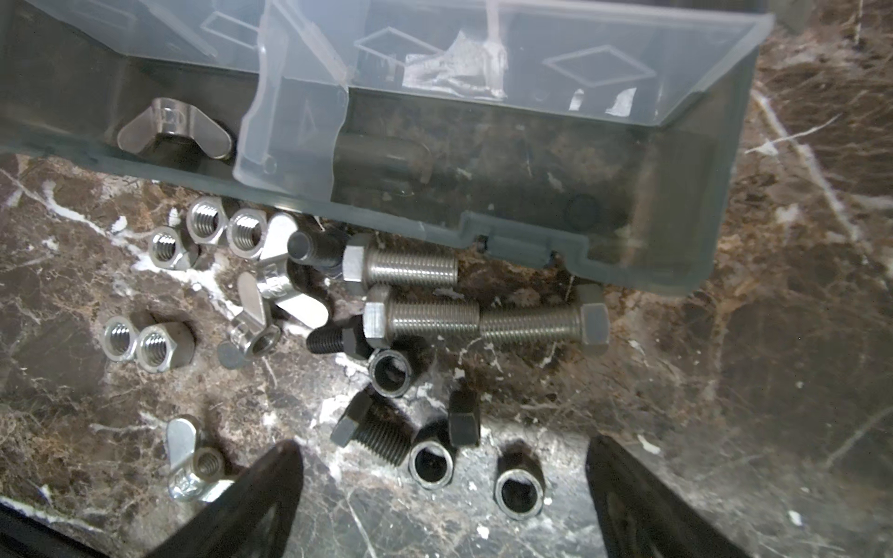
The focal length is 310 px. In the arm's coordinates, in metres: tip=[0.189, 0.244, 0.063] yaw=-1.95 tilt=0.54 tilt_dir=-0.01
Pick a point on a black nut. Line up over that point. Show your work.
Black nut: pixel (463, 411)
Where the gripper would land: (461, 411)
Error right in the image ≈ 0.001 m
Error up in the image ≈ -0.001 m
Image right, in the arm's axes = (cos(yaw), sin(yaw)) = (cos(-1.95), sin(-1.95)) = (-0.370, -0.929)
Image up, in the arm's axes = (-sin(yaw), cos(yaw)) = (0.929, -0.370)
Move = error right * image right + error up * image up = 0.001 * (-0.370, -0.929) + (-0.001) * (0.929, -0.370) = (-0.001, -0.001) m
Target = tip + move = (0.189, 0.244) + (-0.001, -0.001) = (0.188, 0.243) m
Distance to move = sqrt((-0.001)^2 + (-0.001)^2) = 0.001 m
Lined up to begin with (within 0.02 m)? 0.001 < 0.02, so yes
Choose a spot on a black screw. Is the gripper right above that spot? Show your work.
Black screw: pixel (361, 427)
Where the gripper would land: (461, 411)
Error right in the image ≈ -0.045 m
Error up in the image ≈ -0.011 m
Image right, in the arm's axes = (cos(yaw), sin(yaw)) = (cos(-1.95), sin(-1.95)) = (-0.370, -0.929)
Image up, in the arm's axes = (-sin(yaw), cos(yaw)) = (0.929, -0.370)
Move = error right * image right + error up * image up = -0.045 * (-0.370, -0.929) + (-0.011) * (0.929, -0.370) = (0.006, 0.046) m
Target = tip + move = (0.189, 0.244) + (0.006, 0.046) = (0.195, 0.290) m
Distance to move = sqrt(0.006^2 + 0.046^2) = 0.046 m
Lined up (within 0.02 m)? 0.046 >= 0.02, so no
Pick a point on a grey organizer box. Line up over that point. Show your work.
Grey organizer box: pixel (537, 126)
Where the gripper would land: (461, 411)
Error right in the image ≈ 0.034 m
Error up in the image ≈ 0.116 m
Image right, in the arm's axes = (cos(yaw), sin(yaw)) = (cos(-1.95), sin(-1.95)) = (-0.370, -0.929)
Image up, in the arm's axes = (-sin(yaw), cos(yaw)) = (0.929, -0.370)
Move = error right * image right + error up * image up = 0.034 * (-0.370, -0.929) + 0.116 * (0.929, -0.370) = (0.095, -0.075) m
Target = tip + move = (0.189, 0.244) + (0.095, -0.075) = (0.284, 0.169) m
Distance to move = sqrt(0.095^2 + (-0.075)^2) = 0.121 m
Lined up to begin with (within 0.02 m)? 0.121 >= 0.02, so no
